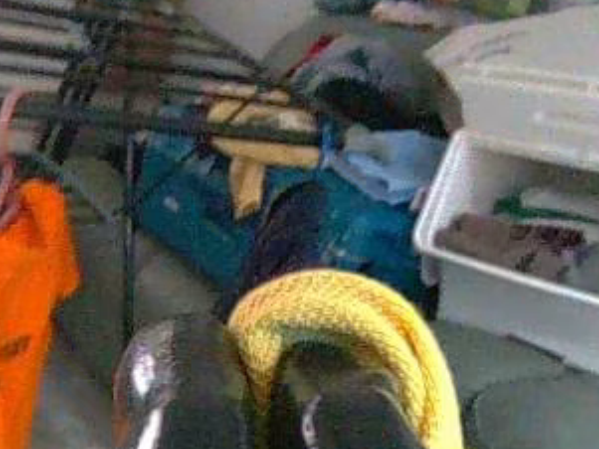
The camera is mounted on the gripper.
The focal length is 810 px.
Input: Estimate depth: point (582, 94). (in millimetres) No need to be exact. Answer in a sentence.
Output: The camera is 1166 mm from point (582, 94).
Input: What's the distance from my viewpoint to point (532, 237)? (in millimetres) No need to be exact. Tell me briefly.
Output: Somewhere near 1230 mm.
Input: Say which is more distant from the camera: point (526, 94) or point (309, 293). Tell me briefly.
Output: Point (526, 94).
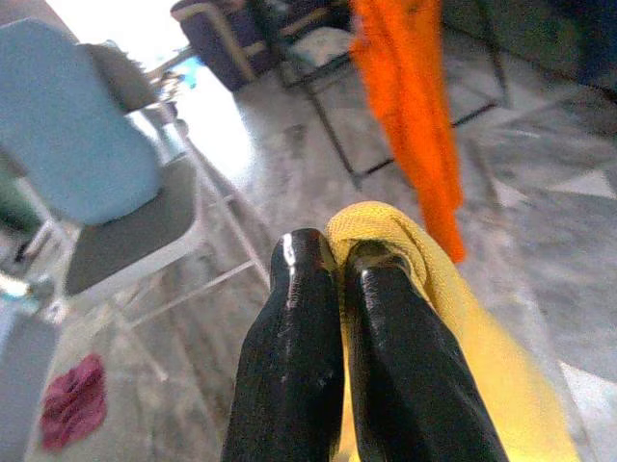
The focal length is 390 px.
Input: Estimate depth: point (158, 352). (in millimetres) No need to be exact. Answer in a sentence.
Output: The camera is 1088 mm from point (158, 352).
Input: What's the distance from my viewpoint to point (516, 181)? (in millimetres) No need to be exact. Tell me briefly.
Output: Somewhere near 1003 mm.
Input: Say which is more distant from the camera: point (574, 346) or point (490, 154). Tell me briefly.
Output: Point (490, 154).
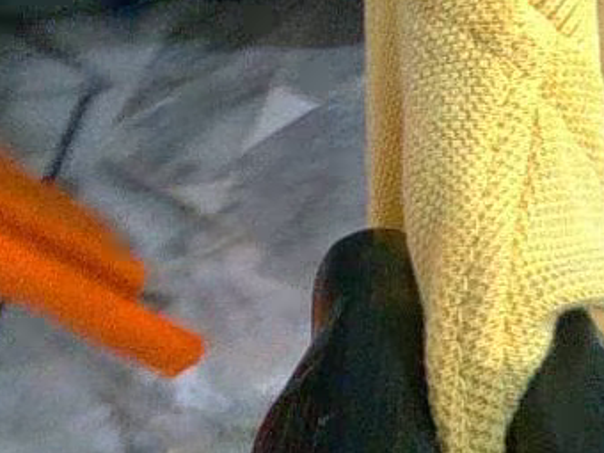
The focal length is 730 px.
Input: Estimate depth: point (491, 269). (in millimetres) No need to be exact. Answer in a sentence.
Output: The camera is 61 mm from point (491, 269).
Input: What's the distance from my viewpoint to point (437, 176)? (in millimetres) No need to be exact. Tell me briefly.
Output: Somewhere near 66 mm.
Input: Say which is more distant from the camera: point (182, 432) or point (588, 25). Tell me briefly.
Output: Point (182, 432).
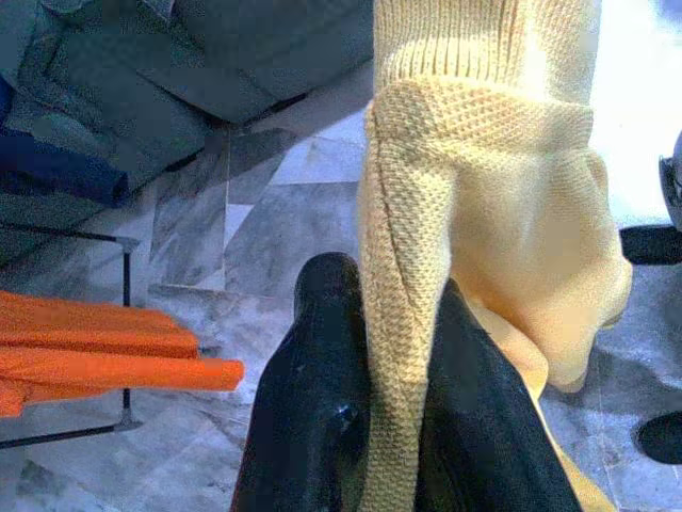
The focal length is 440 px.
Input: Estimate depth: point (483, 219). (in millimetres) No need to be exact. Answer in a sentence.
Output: The camera is 84 mm from point (483, 219).
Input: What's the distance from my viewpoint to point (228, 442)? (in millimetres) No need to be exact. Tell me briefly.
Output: Somewhere near 961 mm.
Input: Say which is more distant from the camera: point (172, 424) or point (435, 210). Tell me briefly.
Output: Point (172, 424).
